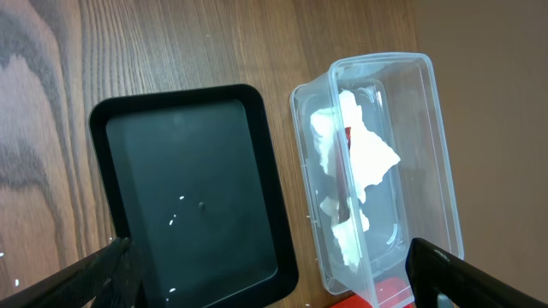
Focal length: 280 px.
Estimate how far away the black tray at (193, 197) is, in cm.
32.9
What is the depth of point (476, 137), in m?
0.48
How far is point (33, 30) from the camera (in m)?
0.28
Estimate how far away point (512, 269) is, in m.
0.47
